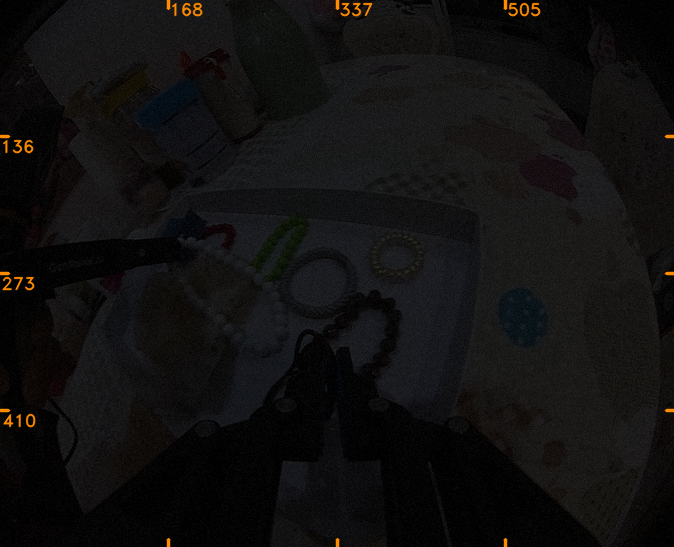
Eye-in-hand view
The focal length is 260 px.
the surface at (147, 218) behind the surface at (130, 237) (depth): 0.053 metres
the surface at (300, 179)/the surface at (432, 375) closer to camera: the surface at (432, 375)
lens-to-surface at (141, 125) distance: 0.258 metres
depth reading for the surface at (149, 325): 0.185 metres
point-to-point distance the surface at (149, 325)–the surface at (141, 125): 0.316 metres
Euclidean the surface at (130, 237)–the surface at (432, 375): 0.425 metres
